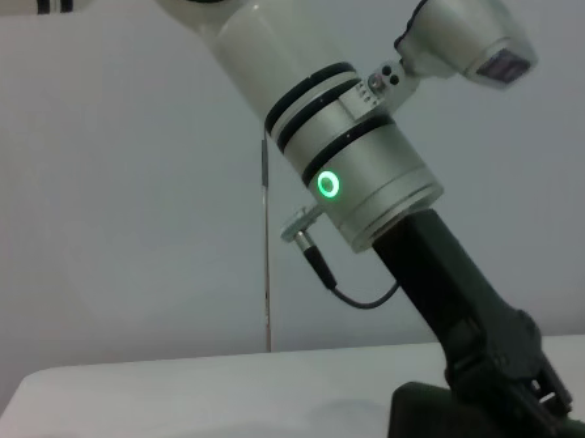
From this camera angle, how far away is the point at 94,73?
2.281 feet

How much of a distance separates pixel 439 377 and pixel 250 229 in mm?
219

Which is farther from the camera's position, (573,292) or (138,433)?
(573,292)

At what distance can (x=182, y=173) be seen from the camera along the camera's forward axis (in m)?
0.723

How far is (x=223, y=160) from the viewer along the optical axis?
2.379 feet

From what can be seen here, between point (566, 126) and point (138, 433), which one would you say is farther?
point (566, 126)

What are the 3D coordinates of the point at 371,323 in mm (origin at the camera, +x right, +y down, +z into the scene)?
(78, 104, 778)

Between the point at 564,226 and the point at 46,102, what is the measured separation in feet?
1.651

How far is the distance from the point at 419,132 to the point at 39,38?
34.6 centimetres

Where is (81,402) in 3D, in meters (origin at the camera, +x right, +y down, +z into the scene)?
(-0.169, 0.148, 0.646)

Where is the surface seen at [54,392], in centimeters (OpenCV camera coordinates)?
(-19.7, 14.4, 66.6)

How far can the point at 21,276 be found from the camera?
72.2 centimetres

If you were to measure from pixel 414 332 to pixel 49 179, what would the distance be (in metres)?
0.375

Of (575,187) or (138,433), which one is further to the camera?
(575,187)

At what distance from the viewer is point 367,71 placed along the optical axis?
2.382ft

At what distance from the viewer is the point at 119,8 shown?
27.03 inches

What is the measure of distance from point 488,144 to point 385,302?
18.3cm

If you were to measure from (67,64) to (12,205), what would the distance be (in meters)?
0.133

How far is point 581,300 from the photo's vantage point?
0.804 meters

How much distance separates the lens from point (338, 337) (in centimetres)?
77.6

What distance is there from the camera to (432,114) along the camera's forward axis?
74.3 centimetres
